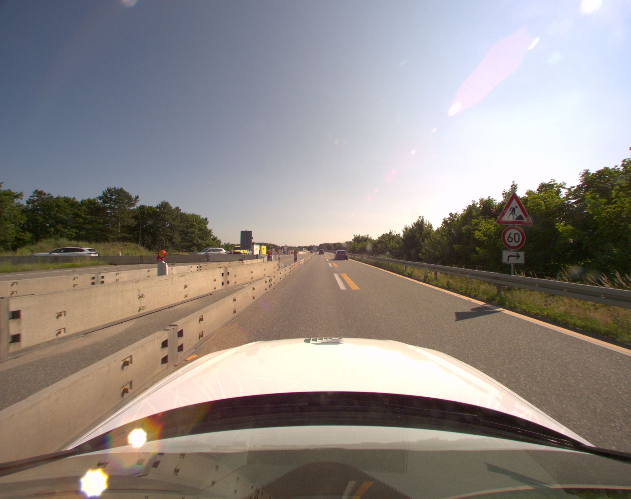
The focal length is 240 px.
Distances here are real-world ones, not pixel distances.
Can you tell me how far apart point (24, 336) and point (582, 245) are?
15.3 m

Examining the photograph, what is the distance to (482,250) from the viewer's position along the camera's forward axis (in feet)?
40.6

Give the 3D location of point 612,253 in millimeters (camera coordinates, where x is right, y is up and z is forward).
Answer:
(8309, -136, 6707)

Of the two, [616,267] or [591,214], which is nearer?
[616,267]

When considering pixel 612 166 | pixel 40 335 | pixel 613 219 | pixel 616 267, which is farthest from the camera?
pixel 612 166

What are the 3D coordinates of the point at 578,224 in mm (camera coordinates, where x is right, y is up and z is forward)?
(10377, 938, 9465)

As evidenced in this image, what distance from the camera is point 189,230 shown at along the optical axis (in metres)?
54.8

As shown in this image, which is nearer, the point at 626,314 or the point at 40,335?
the point at 40,335

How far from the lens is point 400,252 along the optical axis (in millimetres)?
25478

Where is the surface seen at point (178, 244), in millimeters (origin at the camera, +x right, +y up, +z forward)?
(-29147, 627, 48500)

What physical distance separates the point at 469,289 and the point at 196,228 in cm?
5675

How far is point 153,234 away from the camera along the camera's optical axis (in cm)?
5263

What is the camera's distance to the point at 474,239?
51.2ft

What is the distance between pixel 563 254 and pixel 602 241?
205 centimetres

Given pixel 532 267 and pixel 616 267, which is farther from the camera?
pixel 532 267

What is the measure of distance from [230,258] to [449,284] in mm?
24470

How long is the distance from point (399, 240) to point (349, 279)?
22.3m

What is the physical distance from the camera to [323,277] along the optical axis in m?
12.7

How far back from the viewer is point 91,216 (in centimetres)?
3958

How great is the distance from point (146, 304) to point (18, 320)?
2215 mm

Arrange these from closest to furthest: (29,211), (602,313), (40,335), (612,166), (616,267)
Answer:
(40,335)
(602,313)
(616,267)
(612,166)
(29,211)

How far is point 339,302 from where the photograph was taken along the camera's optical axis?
22.4ft

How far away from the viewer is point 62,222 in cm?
4176
